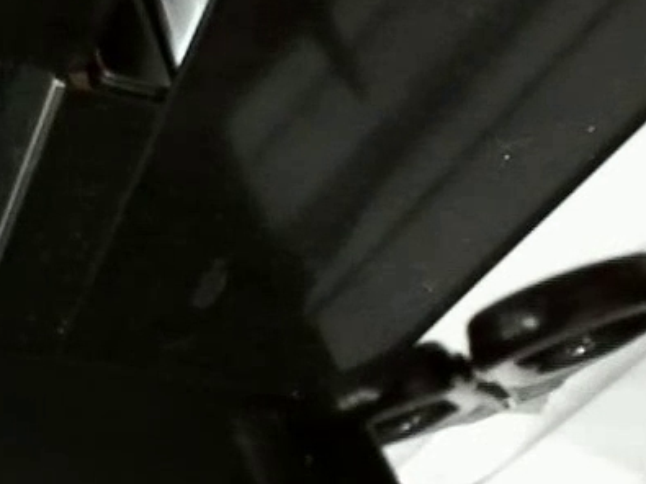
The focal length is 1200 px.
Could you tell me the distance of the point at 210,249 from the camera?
34.3 cm

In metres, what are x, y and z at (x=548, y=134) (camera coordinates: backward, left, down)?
(-0.351, -0.060, -0.028)

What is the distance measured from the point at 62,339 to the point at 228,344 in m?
0.052

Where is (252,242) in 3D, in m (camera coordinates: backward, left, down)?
(-0.345, 0.020, 0.000)

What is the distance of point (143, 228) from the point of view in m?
0.330

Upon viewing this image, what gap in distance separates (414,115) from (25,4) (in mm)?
109

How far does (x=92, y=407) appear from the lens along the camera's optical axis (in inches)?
18.28

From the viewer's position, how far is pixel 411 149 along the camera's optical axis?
1.115ft

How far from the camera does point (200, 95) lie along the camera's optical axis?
30.9cm

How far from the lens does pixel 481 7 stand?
0.316 metres

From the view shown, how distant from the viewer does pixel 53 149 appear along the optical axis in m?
0.304

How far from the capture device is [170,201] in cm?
32.7

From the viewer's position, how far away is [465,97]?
334 mm

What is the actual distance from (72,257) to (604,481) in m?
0.150

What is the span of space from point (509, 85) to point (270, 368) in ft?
0.372

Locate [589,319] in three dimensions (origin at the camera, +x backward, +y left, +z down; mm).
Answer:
(-156, -32, 10)
